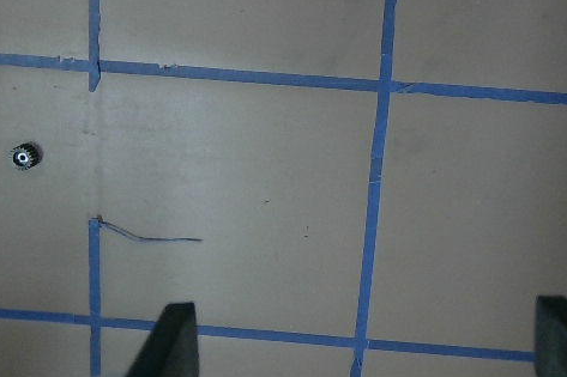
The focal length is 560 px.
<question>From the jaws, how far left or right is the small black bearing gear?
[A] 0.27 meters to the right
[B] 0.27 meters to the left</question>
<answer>B</answer>
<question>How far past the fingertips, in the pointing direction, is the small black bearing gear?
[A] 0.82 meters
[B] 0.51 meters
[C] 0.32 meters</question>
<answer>C</answer>
